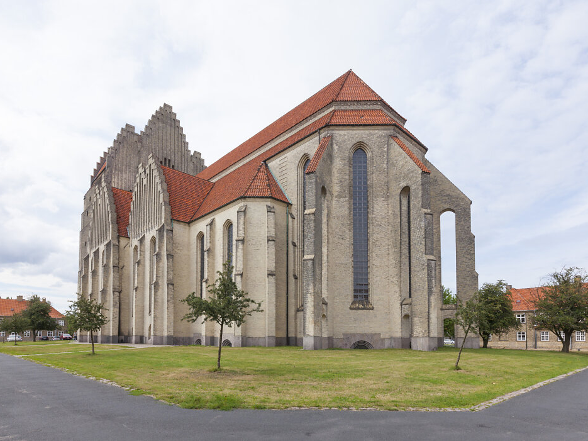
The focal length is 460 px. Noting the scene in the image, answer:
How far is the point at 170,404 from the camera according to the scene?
11.3 m

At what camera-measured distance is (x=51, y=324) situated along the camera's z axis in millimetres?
62134

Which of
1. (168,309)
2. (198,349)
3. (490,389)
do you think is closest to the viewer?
(490,389)

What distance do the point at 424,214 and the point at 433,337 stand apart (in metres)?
7.69

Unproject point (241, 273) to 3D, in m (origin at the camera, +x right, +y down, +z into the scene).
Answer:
(-3.80, 3.88, 33.12)

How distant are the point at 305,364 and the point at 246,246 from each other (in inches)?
601

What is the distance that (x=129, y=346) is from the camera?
37210 millimetres

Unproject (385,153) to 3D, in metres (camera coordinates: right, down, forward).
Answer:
(6.52, -4.78, 32.35)

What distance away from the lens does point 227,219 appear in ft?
122

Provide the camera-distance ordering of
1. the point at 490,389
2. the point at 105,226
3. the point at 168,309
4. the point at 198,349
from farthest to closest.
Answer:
the point at 105,226
the point at 168,309
the point at 198,349
the point at 490,389

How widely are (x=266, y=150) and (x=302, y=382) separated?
96.7 ft

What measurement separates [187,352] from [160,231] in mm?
15880

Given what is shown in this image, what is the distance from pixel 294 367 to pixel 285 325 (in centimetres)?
1482

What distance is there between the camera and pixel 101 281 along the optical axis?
48.8m

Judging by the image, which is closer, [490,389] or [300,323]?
[490,389]

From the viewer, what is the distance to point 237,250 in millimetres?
33528

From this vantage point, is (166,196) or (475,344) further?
(166,196)

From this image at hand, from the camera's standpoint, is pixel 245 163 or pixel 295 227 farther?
pixel 245 163

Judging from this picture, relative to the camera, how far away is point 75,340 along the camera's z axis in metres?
57.9

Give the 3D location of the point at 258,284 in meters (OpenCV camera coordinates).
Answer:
(-2.59, 4.67, 33.56)

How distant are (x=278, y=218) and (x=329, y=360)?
15.4 meters

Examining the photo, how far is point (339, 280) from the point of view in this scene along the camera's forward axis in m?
30.9

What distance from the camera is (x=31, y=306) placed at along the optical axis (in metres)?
60.0
